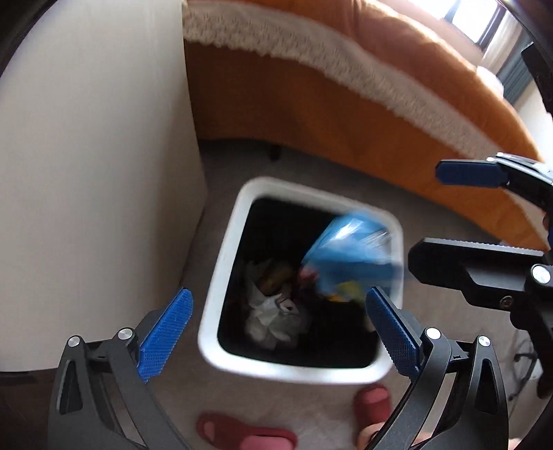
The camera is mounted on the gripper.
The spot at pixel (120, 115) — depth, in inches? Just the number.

4.7

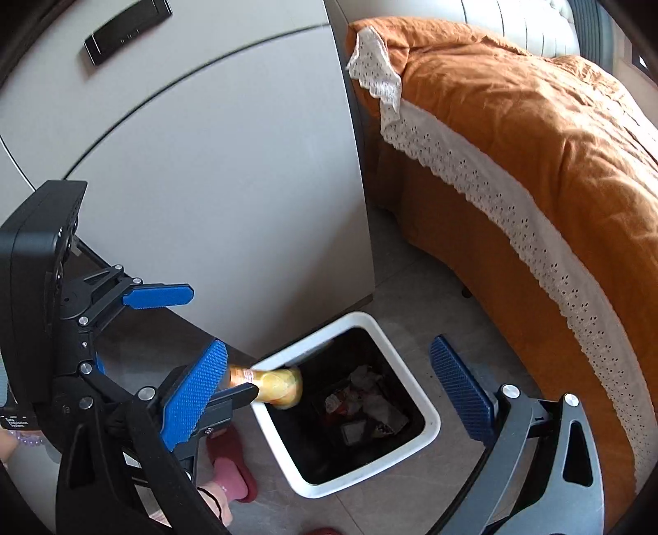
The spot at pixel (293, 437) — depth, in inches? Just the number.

12.7

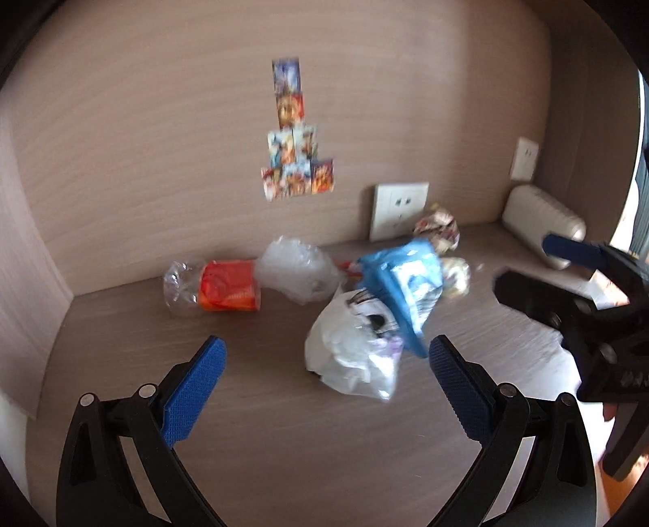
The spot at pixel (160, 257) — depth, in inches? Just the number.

11.1

